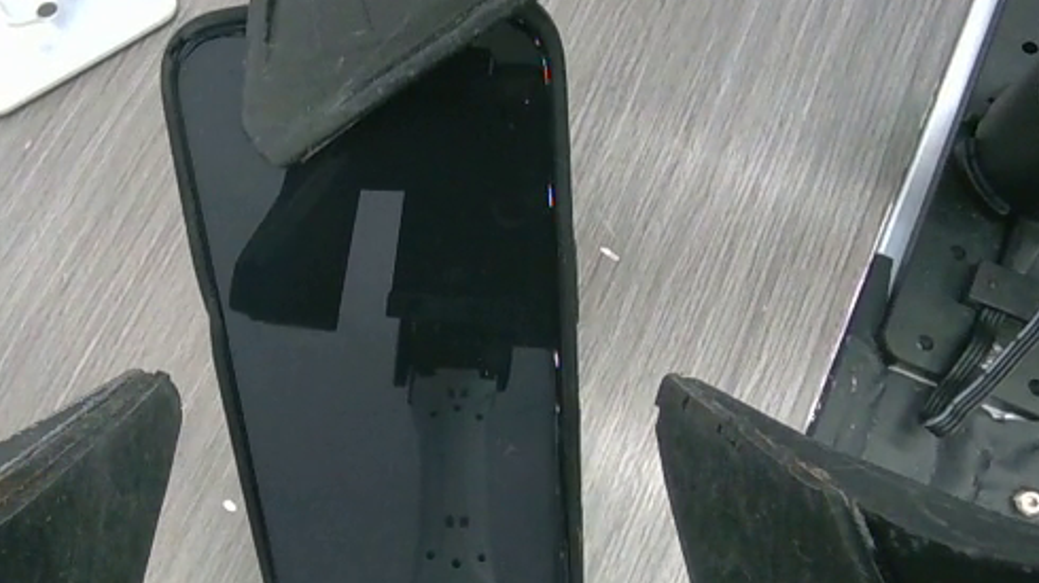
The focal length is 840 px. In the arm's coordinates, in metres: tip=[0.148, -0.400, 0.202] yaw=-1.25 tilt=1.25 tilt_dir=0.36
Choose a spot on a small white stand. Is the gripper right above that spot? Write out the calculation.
Small white stand: at (30, 51)
Spot straight below the gripper: (433, 427)
Error right in the picture: about -0.217 m
Error up in the picture: about 0.224 m
Picture right, in the arm's axes = (cos(yaw), sin(yaw)) = (cos(-1.25), sin(-1.25)) = (0.315, -0.949)
Picture up, in the arm's axes = (-sin(yaw), cos(yaw)) = (0.949, 0.315)
Move = error right * picture right + error up * picture up = -0.217 * (0.315, -0.949) + 0.224 * (0.949, 0.315) = (0.144, 0.276) m
Target = tip + move = (0.148, -0.400) + (0.144, 0.276) = (0.292, -0.124) m
Length of the move = sqrt(0.144^2 + 0.276^2) = 0.311 m
Lined up (within 0.02 m)? 0.311 >= 0.02, so no
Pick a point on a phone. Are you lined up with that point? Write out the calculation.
Phone: at (386, 278)
Spot straight below the gripper: (433, 427)
Error right in the picture: about -0.007 m
Error up in the picture: about 0.026 m
Picture right, in the arm's axes = (cos(yaw), sin(yaw)) = (cos(-1.25), sin(-1.25)) = (0.315, -0.949)
Picture up, in the arm's axes = (-sin(yaw), cos(yaw)) = (0.949, 0.315)
Move = error right * picture right + error up * picture up = -0.007 * (0.315, -0.949) + 0.026 * (0.949, 0.315) = (0.022, 0.015) m
Target = tip + move = (0.148, -0.400) + (0.022, 0.015) = (0.170, -0.385) m
Length of the move = sqrt(0.022^2 + 0.015^2) = 0.027 m
Lined up (within 0.02 m)? 0.027 >= 0.02, so no
